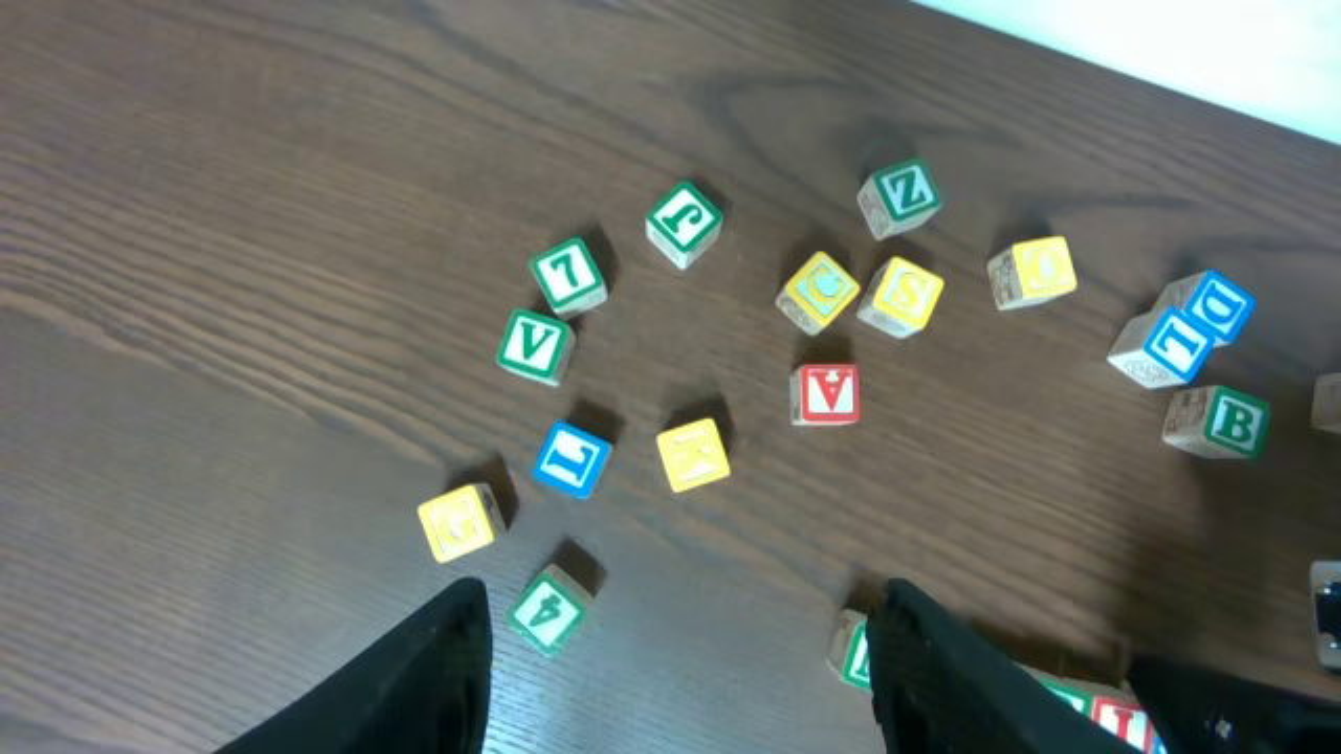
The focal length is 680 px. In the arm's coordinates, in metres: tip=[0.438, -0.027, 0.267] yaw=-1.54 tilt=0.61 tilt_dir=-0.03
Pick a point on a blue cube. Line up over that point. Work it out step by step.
Blue cube: pixel (575, 453)
Where the gripper would land: (649, 519)
Error right in the image ~ -0.038 m
Error up in the image ~ 0.033 m
Image right, in the arm's axes = (cos(yaw), sin(yaw)) = (cos(-1.54), sin(-1.54)) = (0.031, -1.000)
Image up, in the arm's axes = (-sin(yaw), cos(yaw)) = (1.000, 0.031)
Move = error right * image right + error up * image up = -0.038 * (0.031, -1.000) + 0.033 * (1.000, 0.031) = (0.032, 0.039) m
New position = tip + move = (0.438, -0.027) + (0.032, 0.039) = (0.470, 0.012) m
Length of the move = sqrt(0.032**2 + 0.039**2) = 0.050 m
Lined up before the move (within 0.02 m)? 0.050 >= 0.02, so no
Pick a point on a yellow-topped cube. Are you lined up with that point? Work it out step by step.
Yellow-topped cube: pixel (692, 447)
Where the gripper would land: (649, 519)
Error right in the image ~ 0.020 m
Error up in the image ~ 0.036 m
Image right, in the arm's axes = (cos(yaw), sin(yaw)) = (cos(-1.54), sin(-1.54)) = (0.031, -1.000)
Image up, in the arm's axes = (-sin(yaw), cos(yaw)) = (1.000, 0.031)
Move = error right * image right + error up * image up = 0.020 * (0.031, -1.000) + 0.036 * (1.000, 0.031) = (0.037, -0.019) m
New position = tip + move = (0.438, -0.027) + (0.037, -0.019) = (0.475, -0.046) m
Length of the move = sqrt(0.037**2 + (-0.019)**2) = 0.042 m
Lined up (within 0.02 m)? 0.042 >= 0.02, so no
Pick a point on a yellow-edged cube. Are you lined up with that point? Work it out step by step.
Yellow-edged cube: pixel (464, 522)
Where the gripper would land: (649, 519)
Error right in the image ~ -0.091 m
Error up in the image ~ -0.001 m
Image right, in the arm's axes = (cos(yaw), sin(yaw)) = (cos(-1.54), sin(-1.54)) = (0.031, -1.000)
Image up, in the arm's axes = (-sin(yaw), cos(yaw)) = (1.000, 0.031)
Move = error right * image right + error up * image up = -0.091 * (0.031, -1.000) + (-0.001) * (1.000, 0.031) = (-0.004, 0.091) m
New position = tip + move = (0.438, -0.027) + (-0.004, 0.091) = (0.434, 0.064) m
Length of the move = sqrt((-0.004)**2 + 0.091**2) = 0.091 m
Lined up (within 0.02 m)? 0.091 >= 0.02, so no
